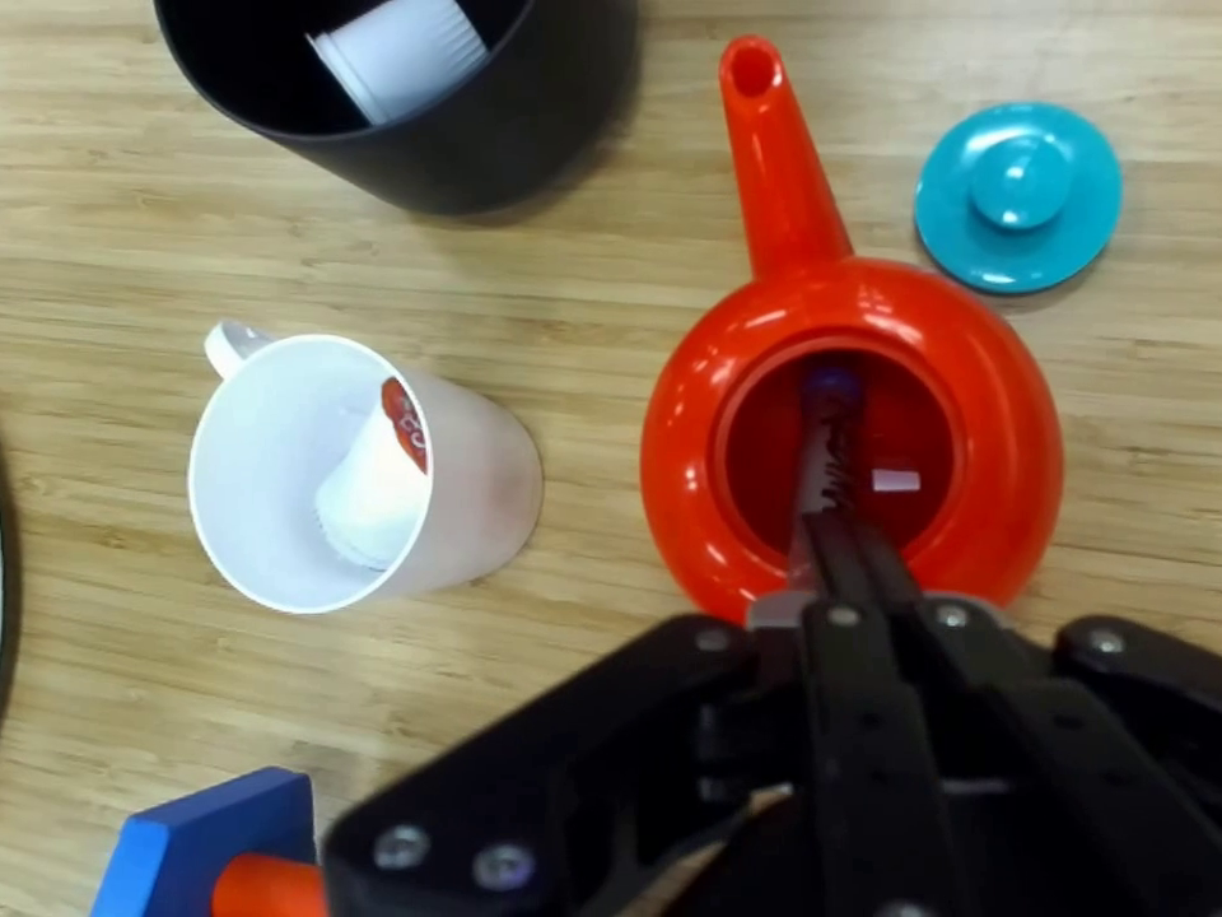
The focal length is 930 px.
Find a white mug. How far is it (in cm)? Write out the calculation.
Location: (477, 479)
Endpoints: (199, 425), (509, 559)
Size in pixels = √((509 - 199)² + (559 - 425)²) = 338 px
True size ≈ 9.7 cm
Distance = focal length × true size / size in pixels = 930 × 9.7 / 338 = 26.7 cm
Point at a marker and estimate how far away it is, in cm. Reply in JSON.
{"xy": [824, 445], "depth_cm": 21.4}
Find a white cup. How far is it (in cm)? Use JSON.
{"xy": [373, 494], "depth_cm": 27.0}
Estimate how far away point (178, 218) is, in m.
0.36
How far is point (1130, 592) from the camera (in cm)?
26.5
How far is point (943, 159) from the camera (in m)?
0.28
